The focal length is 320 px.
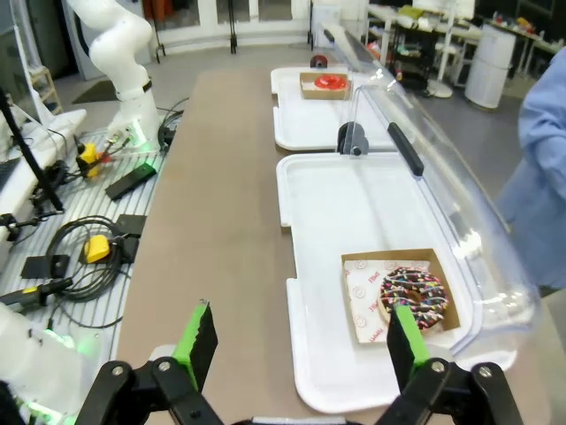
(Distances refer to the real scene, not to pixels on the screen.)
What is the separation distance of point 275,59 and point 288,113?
10.378ft

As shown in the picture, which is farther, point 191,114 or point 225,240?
point 191,114

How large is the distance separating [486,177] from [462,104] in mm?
1282

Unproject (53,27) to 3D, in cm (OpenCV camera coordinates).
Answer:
(-327.1, -272.4, 311.2)

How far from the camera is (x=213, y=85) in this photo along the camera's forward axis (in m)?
0.930

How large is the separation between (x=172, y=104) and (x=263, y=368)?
2.884 metres

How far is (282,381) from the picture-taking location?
1.160 feet

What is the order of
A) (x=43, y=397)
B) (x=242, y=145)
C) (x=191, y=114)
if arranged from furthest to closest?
(x=191, y=114) > (x=242, y=145) > (x=43, y=397)

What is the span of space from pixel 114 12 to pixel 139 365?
0.867 m

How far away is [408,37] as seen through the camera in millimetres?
2802

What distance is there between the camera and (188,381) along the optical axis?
0.273 ft

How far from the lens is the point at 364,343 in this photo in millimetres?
375

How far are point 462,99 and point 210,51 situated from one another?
3.192 meters

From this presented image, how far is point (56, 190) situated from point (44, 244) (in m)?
0.201

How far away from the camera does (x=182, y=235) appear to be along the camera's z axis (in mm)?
514

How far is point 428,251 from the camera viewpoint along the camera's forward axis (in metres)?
0.435

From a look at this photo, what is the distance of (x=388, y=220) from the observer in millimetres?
518

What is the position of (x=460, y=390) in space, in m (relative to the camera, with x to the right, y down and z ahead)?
(0.055, 0.053, 0.079)

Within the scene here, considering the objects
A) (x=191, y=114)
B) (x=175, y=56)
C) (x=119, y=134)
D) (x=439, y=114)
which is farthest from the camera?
(x=175, y=56)

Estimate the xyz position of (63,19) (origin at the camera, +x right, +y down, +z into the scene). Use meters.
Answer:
(-3.196, -2.895, 3.199)

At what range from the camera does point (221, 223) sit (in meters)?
0.532

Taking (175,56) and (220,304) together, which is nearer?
(220,304)

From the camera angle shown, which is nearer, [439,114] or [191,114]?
[191,114]
